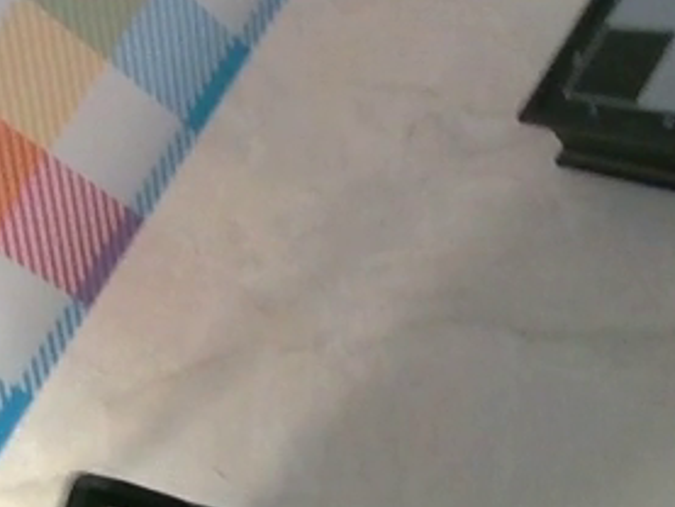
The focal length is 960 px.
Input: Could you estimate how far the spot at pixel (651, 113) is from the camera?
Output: ~16.8 in
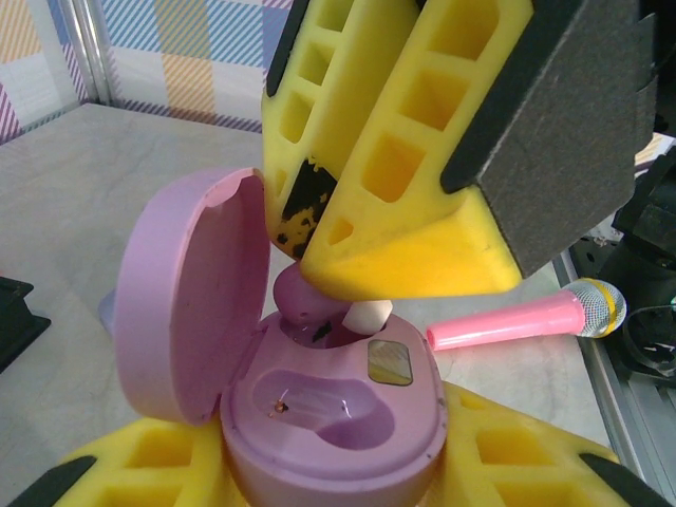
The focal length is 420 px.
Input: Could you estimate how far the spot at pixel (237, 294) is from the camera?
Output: ~3.0 in
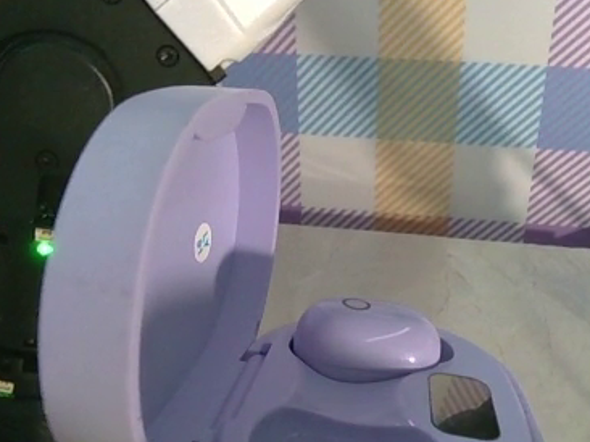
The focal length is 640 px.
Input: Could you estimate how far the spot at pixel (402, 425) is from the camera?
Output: ~2.8 in
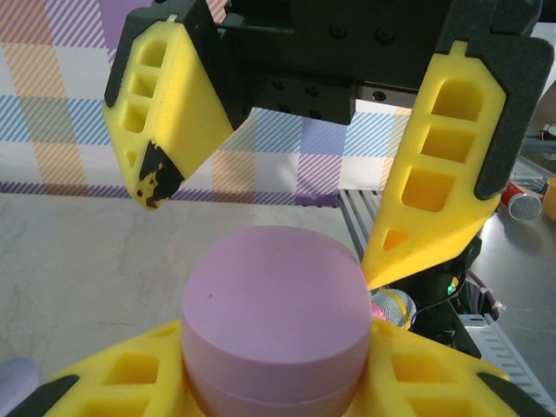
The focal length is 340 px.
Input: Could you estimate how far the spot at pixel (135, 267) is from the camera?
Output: ~18.6 in
